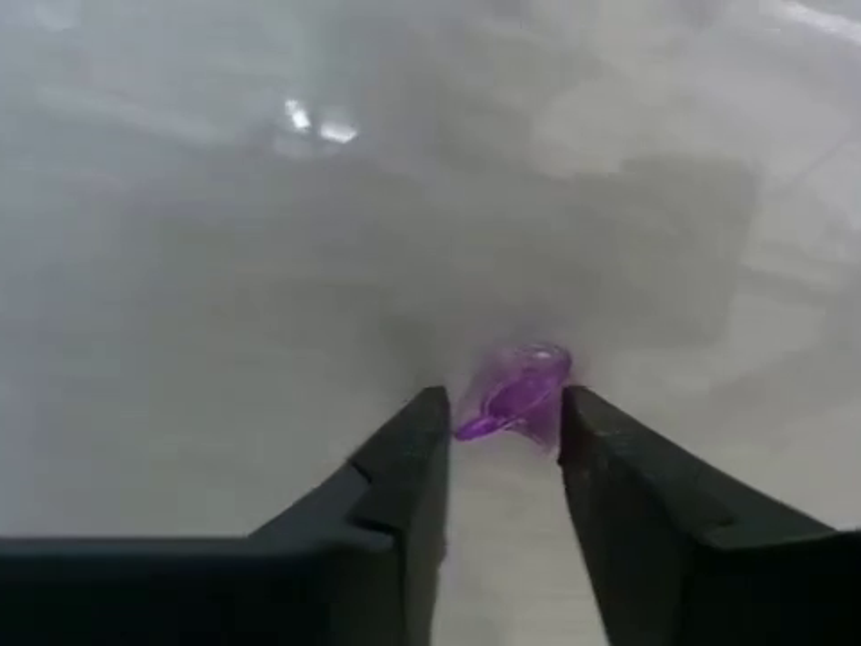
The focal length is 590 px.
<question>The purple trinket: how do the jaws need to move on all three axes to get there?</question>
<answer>left by 0.1 centimetres, up by 0.9 centimetres, back by 0.8 centimetres</answer>
